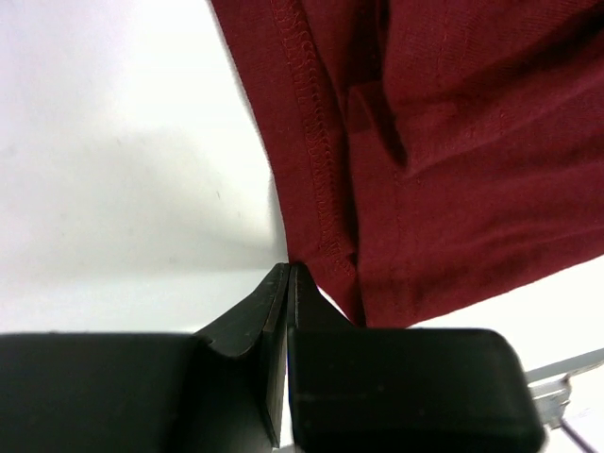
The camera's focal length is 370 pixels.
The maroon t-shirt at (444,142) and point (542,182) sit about 0.053 meters from each other.
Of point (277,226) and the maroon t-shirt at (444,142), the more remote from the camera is point (277,226).
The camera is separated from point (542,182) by 0.139 meters.
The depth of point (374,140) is 0.118 meters.
